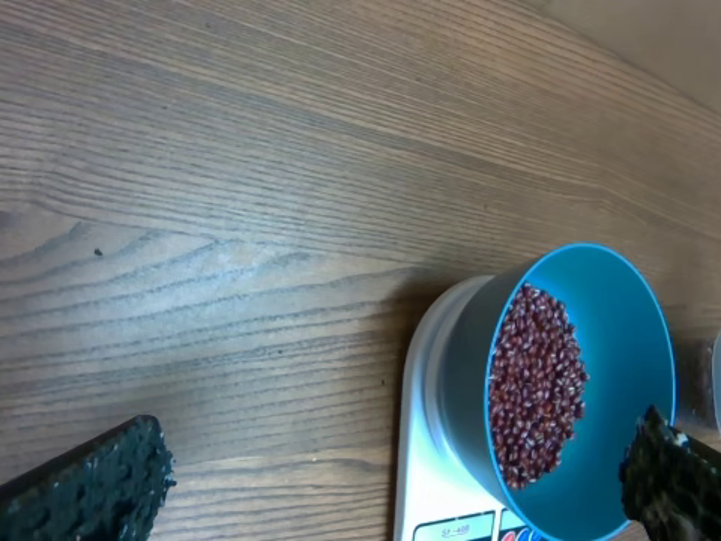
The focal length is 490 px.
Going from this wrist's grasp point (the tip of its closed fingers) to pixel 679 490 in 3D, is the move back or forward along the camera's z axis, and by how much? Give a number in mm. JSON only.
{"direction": "back", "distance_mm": 17}

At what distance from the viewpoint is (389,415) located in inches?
12.56

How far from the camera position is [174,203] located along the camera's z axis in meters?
0.271

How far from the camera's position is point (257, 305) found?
0.286 meters

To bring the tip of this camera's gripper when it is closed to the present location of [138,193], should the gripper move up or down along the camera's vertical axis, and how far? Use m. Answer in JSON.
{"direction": "up", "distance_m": 0.074}

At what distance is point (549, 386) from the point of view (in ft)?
1.044

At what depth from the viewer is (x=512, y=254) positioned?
386 millimetres

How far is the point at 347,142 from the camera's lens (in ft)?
1.065

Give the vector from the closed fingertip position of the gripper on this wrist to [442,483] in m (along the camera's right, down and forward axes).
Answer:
(0.044, 0.102, 0.211)

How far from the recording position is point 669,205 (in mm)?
507

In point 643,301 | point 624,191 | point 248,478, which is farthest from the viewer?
point 624,191

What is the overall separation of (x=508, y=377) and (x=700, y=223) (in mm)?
412

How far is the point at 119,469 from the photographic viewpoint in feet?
0.278

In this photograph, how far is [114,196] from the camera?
10.17 inches

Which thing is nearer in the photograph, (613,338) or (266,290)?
(266,290)

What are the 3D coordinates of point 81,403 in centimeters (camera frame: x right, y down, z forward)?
(-13.1, 6.3, 24.3)

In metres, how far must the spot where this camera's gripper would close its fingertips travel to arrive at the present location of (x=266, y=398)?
0.202

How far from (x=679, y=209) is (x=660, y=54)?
0.169 meters

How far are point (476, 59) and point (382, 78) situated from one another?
0.098 meters

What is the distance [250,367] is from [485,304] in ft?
0.446

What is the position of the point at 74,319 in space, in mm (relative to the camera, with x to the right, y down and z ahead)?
(-135, 23, 245)

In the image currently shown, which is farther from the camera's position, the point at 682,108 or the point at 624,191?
the point at 682,108

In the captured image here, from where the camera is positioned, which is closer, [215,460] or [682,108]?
[215,460]

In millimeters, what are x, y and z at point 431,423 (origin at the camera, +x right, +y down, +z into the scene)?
(44, 93, 296)

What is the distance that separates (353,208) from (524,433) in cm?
18.2

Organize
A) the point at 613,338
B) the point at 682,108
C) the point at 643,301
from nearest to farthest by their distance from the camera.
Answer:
1. the point at 643,301
2. the point at 613,338
3. the point at 682,108

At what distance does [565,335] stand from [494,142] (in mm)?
165
